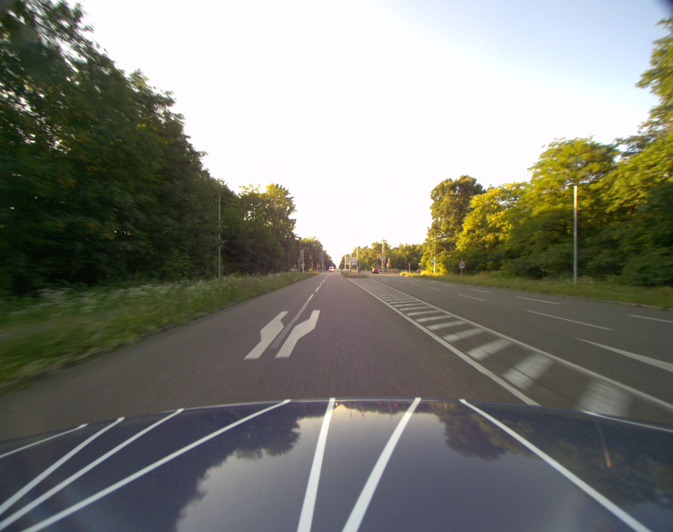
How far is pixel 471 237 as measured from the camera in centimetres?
4702

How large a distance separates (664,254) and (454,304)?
2110cm

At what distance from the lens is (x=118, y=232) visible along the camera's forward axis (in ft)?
39.5

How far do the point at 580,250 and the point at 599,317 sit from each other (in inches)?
716

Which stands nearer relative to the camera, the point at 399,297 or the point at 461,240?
the point at 399,297

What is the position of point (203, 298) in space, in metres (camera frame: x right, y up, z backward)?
(-5.27, -1.28, -9.86)

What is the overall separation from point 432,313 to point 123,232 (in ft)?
55.4

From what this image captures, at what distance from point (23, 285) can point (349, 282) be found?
71.7ft

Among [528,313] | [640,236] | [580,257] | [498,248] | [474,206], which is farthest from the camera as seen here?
[474,206]

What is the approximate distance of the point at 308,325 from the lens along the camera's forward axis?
24.5 feet

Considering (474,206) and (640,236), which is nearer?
(640,236)

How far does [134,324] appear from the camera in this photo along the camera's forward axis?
650 centimetres

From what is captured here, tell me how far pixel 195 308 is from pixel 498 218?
4783 centimetres

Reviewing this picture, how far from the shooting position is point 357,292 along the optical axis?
1635 cm

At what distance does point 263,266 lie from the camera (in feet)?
118

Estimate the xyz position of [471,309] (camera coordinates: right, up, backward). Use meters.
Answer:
(5.46, -1.77, -10.32)

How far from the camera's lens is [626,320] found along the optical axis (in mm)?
8739

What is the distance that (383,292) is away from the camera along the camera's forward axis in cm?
1624

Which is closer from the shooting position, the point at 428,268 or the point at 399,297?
the point at 399,297

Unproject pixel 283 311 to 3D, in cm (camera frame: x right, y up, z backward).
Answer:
(-210, -181, -989)

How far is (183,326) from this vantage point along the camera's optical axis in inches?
293

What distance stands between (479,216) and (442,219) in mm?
7493

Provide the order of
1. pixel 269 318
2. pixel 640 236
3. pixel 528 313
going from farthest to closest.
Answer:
1. pixel 640 236
2. pixel 528 313
3. pixel 269 318
